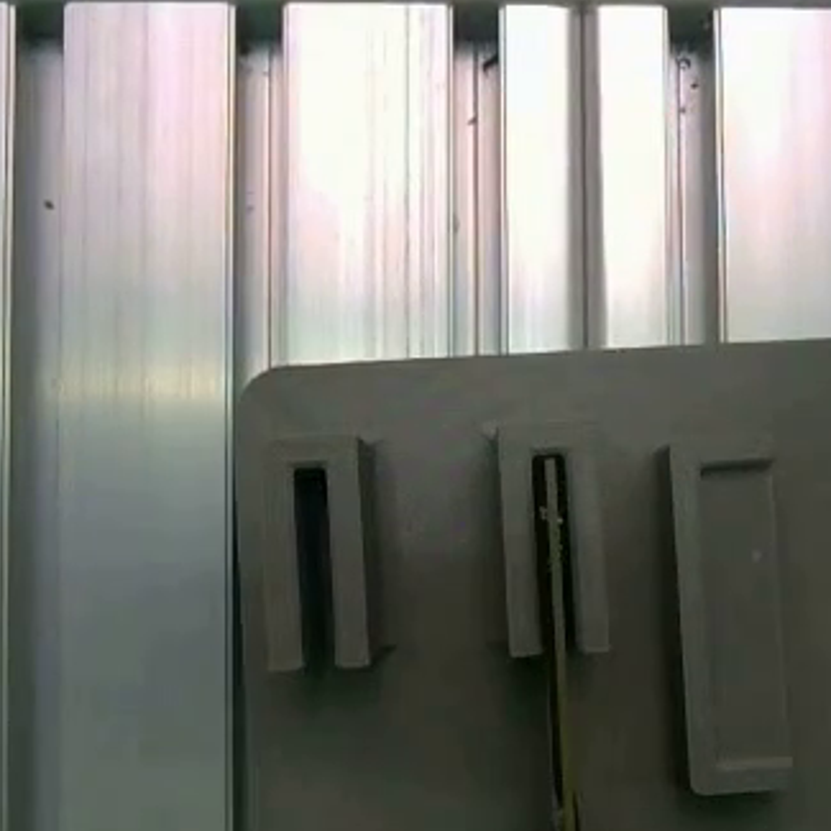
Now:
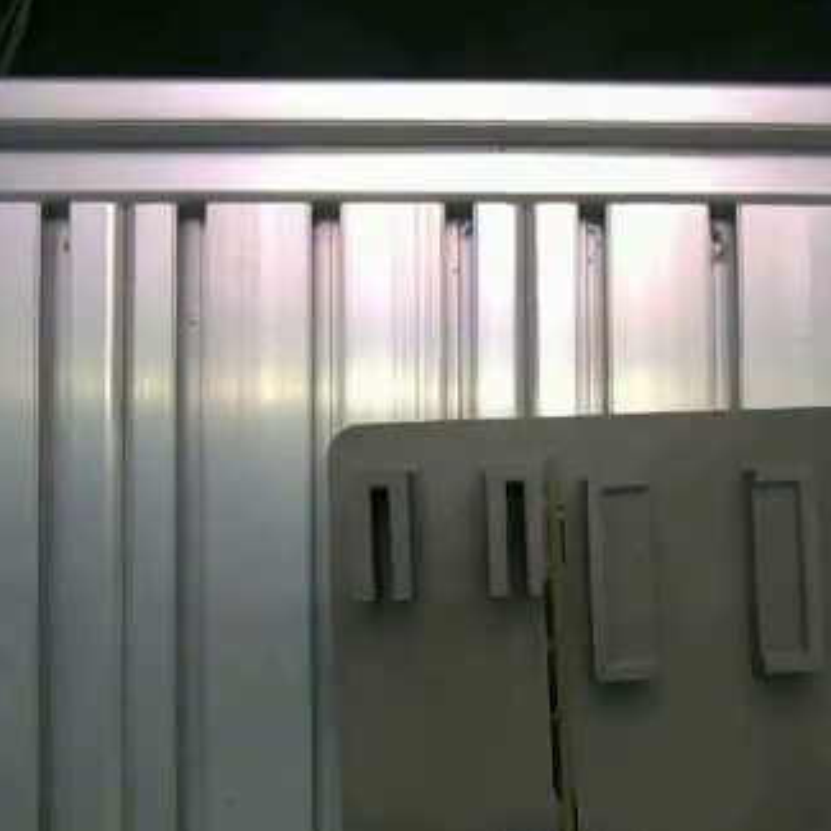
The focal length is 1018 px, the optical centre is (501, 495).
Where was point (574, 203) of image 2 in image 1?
[661, 6]
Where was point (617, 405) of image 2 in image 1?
[731, 330]
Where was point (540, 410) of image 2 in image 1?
[606, 339]
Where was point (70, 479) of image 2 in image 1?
out of view
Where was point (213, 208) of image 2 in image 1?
[75, 10]
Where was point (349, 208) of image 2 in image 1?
[298, 11]
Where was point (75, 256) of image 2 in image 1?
out of view
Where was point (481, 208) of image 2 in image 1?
[512, 13]
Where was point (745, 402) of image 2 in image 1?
out of view
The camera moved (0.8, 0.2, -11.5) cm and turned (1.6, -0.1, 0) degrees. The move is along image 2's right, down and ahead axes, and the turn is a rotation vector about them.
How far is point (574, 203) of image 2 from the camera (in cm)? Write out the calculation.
In image 1: (661, 6)
Lens distortion: small
With the camera's turn undone = (661, 6) rotated by (-1.6, 0.1, 0) degrees = (661, 40)
Disparity in y = 40 - 203 = -163 px
Pixels from centre = 40 - 495 = -455 px
Depth = (focal length · move down - pixels from centre · move ahead) / disparity = (1018 · 0.2 - (-455) · (-11.5)) / (-163) = (203.6 - 5232.5) / (-163) = -5028.9 / (-163) = 30.9 cm
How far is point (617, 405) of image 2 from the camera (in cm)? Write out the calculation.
In image 1: (731, 330)
Lens distortion: small
With the camera's turn undone = (731, 330) rotated by (-1.6, 0.1, 0) degrees = (732, 359)
Disparity in x = 732 - 617 = 115 px
Pixels from centre = 732 - 501 = 231 px
Depth = (focal length · move right - pixels from centre · move ahead) / disparity = (1018 · 0.8 - 231 · (-11.5)) / 115 = (814.4 - (-2656.5)) / 115 = 3470.9 / 115 = 30.2 cm
